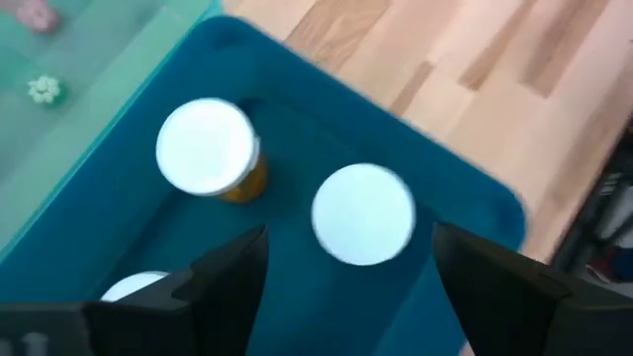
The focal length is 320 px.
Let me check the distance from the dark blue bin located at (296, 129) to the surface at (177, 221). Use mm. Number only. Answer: 100
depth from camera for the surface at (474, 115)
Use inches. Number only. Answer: 9.0
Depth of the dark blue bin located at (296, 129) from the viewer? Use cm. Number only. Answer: 22.3
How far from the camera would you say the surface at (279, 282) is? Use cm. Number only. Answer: 20.7
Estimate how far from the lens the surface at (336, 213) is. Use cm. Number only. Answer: 15.0
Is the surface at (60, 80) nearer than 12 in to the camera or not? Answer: Yes
